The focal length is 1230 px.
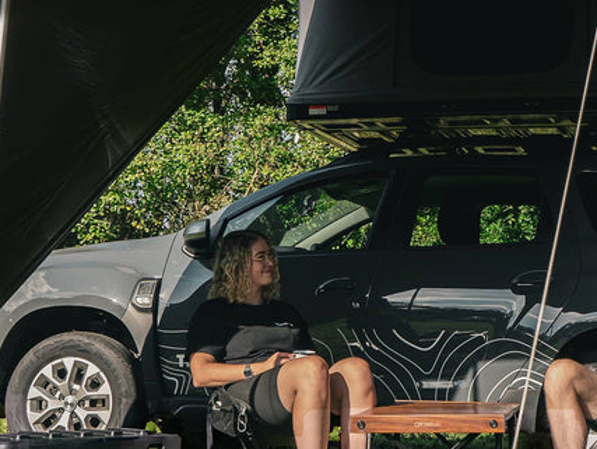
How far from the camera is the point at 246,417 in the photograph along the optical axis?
18.2 feet

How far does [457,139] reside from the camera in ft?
23.6

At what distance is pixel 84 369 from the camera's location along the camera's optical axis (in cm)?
701

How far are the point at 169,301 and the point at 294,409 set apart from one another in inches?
68.6

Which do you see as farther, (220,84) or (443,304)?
(220,84)

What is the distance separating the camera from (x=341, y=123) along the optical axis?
6.98m

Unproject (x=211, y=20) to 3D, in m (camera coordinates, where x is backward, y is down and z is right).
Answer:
(-6.16, -1.02, -0.43)

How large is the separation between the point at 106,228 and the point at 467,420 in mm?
12772

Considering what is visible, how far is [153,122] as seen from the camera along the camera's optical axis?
6673 millimetres

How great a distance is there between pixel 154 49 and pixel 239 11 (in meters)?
0.46

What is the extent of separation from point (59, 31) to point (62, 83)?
0.95 feet

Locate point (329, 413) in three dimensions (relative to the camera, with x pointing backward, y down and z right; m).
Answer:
(-5.49, 0.84, 0.14)

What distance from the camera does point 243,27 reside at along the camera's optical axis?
20.7 feet

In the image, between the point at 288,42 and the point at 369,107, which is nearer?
the point at 369,107

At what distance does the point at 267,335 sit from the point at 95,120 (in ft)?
4.56

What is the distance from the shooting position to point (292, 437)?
5.84m

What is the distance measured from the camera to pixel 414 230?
665 cm

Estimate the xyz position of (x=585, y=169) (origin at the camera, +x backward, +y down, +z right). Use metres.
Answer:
(-6.45, -0.29, 1.52)

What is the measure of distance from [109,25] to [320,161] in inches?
408

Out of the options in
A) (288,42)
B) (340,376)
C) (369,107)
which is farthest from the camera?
(288,42)

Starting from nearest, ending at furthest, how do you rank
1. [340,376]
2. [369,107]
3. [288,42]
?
1. [340,376]
2. [369,107]
3. [288,42]

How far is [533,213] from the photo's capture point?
21.4 feet

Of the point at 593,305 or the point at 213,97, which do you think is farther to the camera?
the point at 213,97
